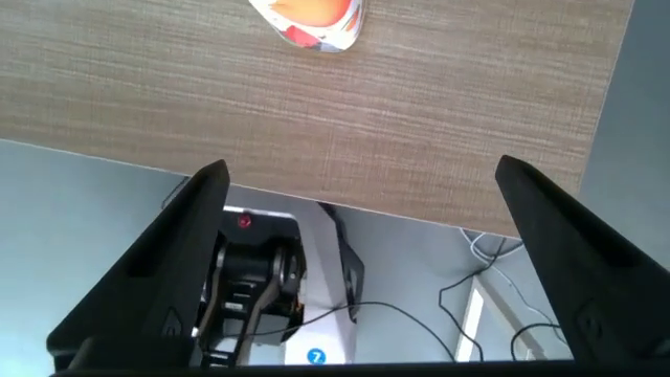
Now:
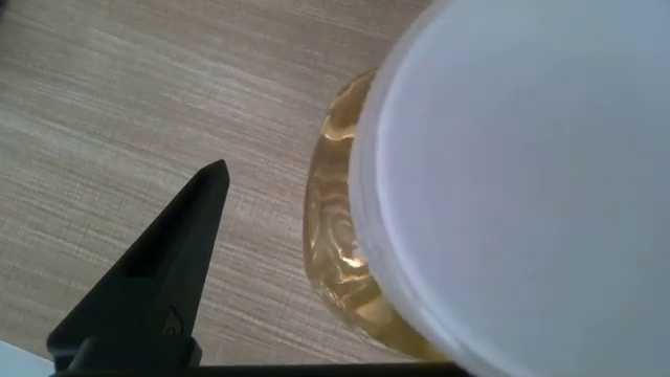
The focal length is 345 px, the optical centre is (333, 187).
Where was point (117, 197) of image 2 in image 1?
[104, 29]
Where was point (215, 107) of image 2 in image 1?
out of view
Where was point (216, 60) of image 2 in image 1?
out of view
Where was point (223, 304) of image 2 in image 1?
[203, 92]
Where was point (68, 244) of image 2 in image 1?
[81, 73]
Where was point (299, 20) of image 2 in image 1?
out of view
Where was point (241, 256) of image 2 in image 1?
[207, 54]
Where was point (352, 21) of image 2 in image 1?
out of view
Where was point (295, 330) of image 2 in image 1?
[257, 100]
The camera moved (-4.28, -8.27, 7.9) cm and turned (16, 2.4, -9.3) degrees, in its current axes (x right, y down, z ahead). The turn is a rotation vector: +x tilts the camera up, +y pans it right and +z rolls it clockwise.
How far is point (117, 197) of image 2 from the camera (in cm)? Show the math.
Match in image 1: (104, 29)
Lens distortion: small
Without the rotation = (104, 29) rotated by (-16, -2.4, 9.3) degrees = (125, 99)
Parallax in y = 99 - 197 = -98 px
Pixels from centre = 99 - 187 = -88 px
Depth = (focal length * move down - pixels from centre * move ahead) / parallax = (345 * (-8.27) - (-88) * 7.9) / (-98) = (-2853.15 - (-695.2)) / (-98) = -2157.95 / (-98) = 22.0 cm
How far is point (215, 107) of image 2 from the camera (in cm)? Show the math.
Match in image 1: out of view, so can't triangulate
Depth ~ 22.2 cm
